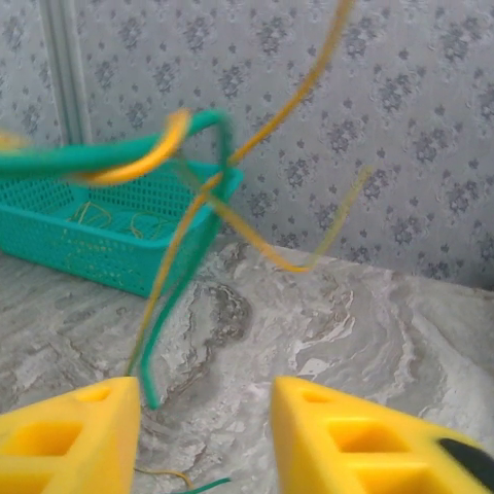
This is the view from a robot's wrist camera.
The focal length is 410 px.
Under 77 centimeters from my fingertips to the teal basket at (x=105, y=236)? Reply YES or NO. YES
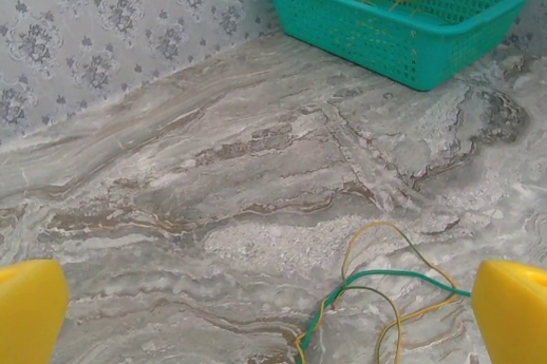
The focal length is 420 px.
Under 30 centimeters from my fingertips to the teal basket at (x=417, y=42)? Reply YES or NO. NO
